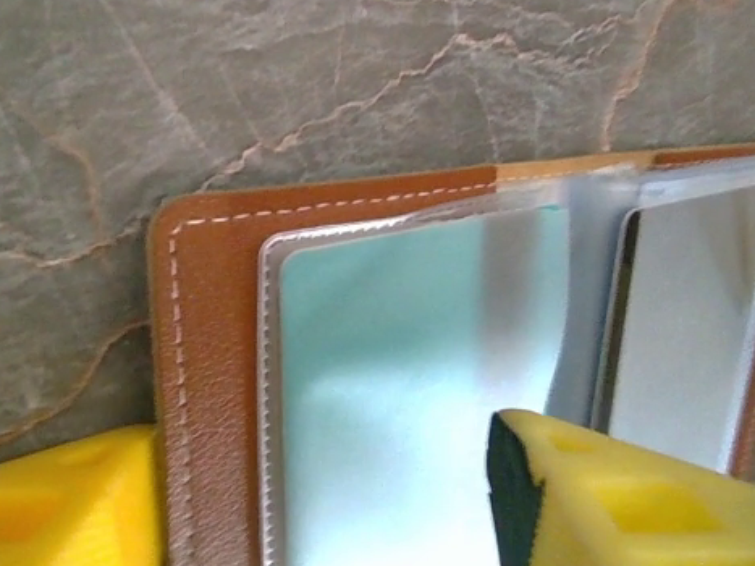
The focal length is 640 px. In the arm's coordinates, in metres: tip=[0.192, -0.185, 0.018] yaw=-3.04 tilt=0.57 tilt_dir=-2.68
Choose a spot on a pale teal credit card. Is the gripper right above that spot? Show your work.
Pale teal credit card: at (416, 387)
Where the gripper would land: (315, 425)
Offset right in the image ≈ 0.019 m
Offset up in the image ≈ 0.001 m
Image right, in the arm's axes = (cos(yaw), sin(yaw)) = (cos(-3.04), sin(-3.04)) = (-0.995, -0.101)
Image up, in the arm's axes = (-sin(yaw), cos(yaw)) = (0.101, -0.995)
Move = offset right × image right + offset up × image up = 0.019 × (-0.995, -0.101) + 0.001 × (0.101, -0.995) = (-0.019, -0.003) m
Target = tip + move = (0.192, -0.185) + (-0.019, -0.003) = (0.173, -0.188) m
Distance to move = √((-0.019)² + (-0.003)²) = 0.019 m
Lined up (within 0.02 m)? 0.019 < 0.02, so yes
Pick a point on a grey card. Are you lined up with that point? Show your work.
Grey card: at (683, 306)
Where the gripper would land: (315, 425)
Offset right in the image ≈ 0.095 m
Offset up in the image ≈ -0.003 m
Image right, in the arm's axes = (cos(yaw), sin(yaw)) = (cos(-3.04), sin(-3.04)) = (-0.995, -0.101)
Image up, in the arm's axes = (-sin(yaw), cos(yaw)) = (0.101, -0.995)
Move = offset right × image right + offset up × image up = 0.095 × (-0.995, -0.101) + (-0.003) × (0.101, -0.995) = (-0.095, -0.007) m
Target = tip + move = (0.192, -0.185) + (-0.095, -0.007) = (0.097, -0.192) m
Distance to move = √((-0.095)² + (-0.007)²) = 0.095 m
Lined up (within 0.02 m)? 0.095 ≥ 0.02, so no
